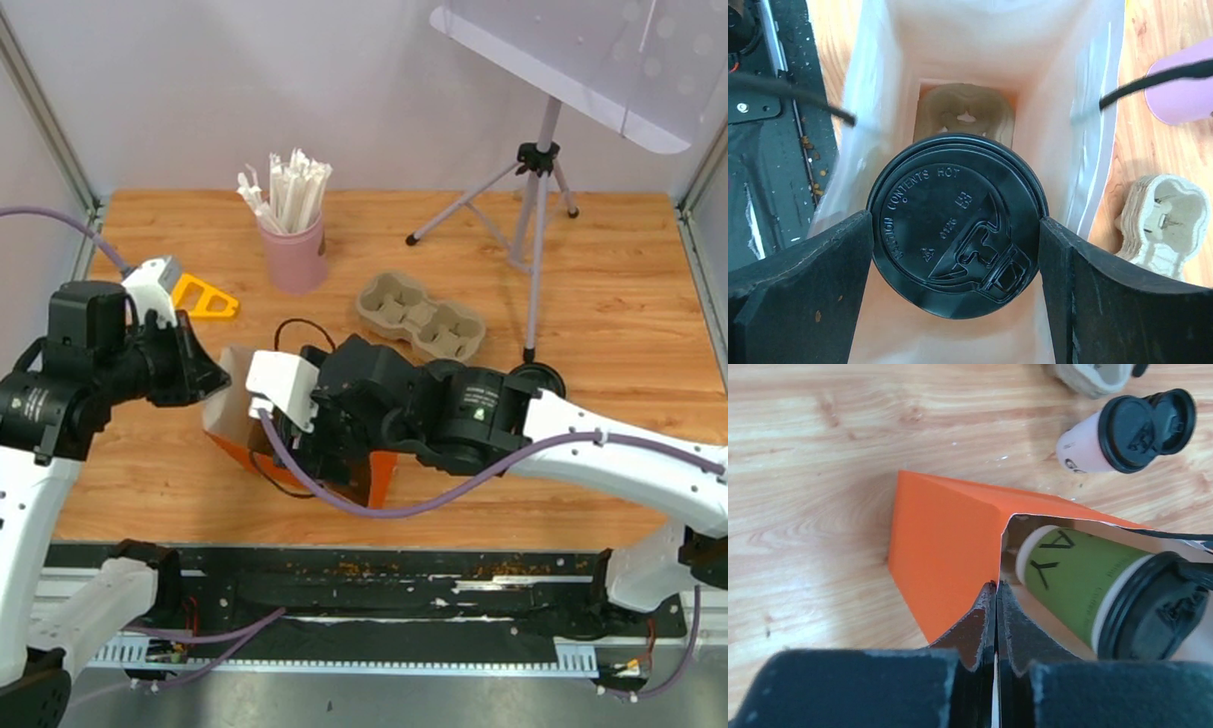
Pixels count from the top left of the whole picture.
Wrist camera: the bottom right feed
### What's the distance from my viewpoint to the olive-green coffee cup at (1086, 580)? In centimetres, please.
21.4 cm

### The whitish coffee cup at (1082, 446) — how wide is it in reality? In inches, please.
3.3 in

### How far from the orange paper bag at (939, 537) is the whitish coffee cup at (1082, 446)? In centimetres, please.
26.9 cm

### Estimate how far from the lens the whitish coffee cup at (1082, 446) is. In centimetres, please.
41.1 cm

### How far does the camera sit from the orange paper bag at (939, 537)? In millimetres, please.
219 mm

